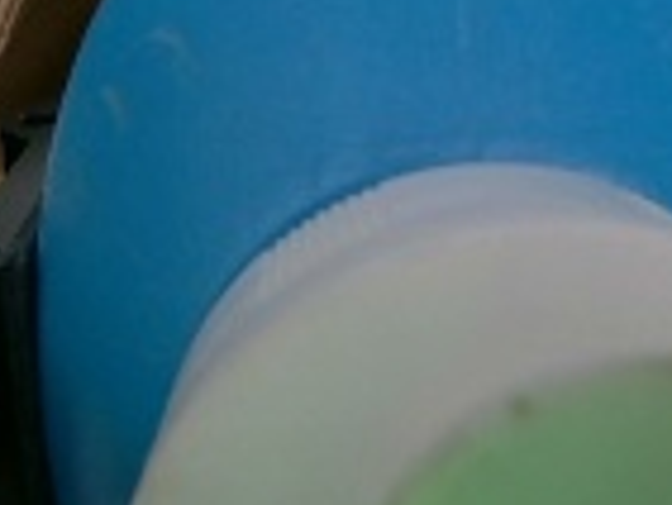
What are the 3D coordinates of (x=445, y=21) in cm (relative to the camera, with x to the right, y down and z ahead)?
(0.8, -1.8, 7.8)

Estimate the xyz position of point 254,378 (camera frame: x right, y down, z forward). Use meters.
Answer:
(-0.004, 0.007, 0.057)

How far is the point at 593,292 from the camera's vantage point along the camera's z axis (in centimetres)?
5.6

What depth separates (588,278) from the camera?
0.186 ft

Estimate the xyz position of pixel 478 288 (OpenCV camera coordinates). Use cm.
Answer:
(0.8, 0.2, 5.7)

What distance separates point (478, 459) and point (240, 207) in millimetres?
30

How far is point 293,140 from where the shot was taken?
7.6 centimetres

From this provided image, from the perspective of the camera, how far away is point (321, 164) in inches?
2.96

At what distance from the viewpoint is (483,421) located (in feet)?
0.172

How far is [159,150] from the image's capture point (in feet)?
0.263

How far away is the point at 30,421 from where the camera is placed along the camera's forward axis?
0.087 meters

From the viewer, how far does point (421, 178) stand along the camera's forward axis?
72 mm

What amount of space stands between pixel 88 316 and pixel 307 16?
0.096 feet

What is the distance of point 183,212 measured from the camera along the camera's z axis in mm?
78
